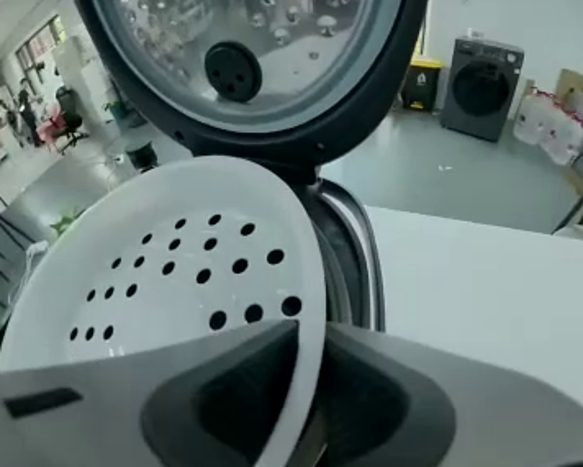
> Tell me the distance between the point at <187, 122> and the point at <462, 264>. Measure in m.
0.41
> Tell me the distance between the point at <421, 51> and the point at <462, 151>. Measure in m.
1.50
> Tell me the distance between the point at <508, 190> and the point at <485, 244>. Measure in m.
1.71
